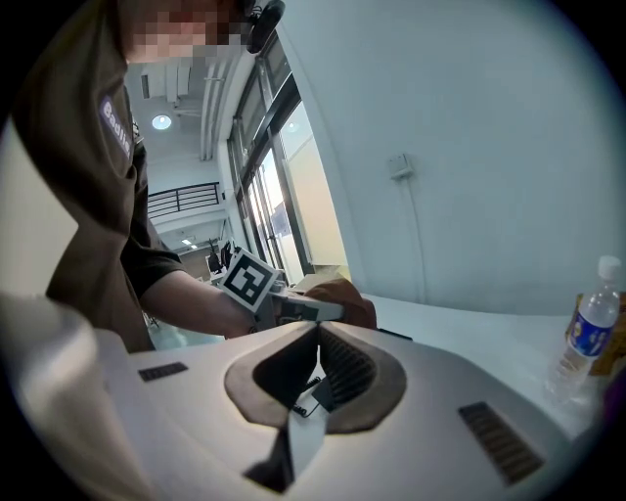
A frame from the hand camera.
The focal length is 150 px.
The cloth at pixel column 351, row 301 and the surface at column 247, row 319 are 6.1 in apart.
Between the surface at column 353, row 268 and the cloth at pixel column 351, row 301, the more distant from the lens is the surface at column 353, row 268.
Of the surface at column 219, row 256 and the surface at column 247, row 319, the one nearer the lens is the surface at column 247, row 319.
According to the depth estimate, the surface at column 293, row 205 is 62.4 in from the camera.
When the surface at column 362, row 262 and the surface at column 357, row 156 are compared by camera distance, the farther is the surface at column 362, row 262.
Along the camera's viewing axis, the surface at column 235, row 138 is 110.3 in out.
